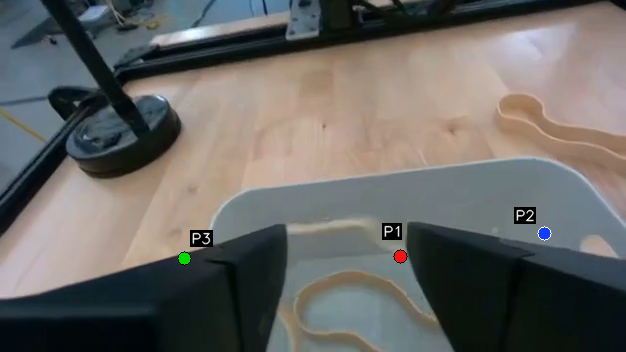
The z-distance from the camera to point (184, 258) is 0.066 metres.
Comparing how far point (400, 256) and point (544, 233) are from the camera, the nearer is point (544, 233).
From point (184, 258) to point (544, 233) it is 0.194 metres.
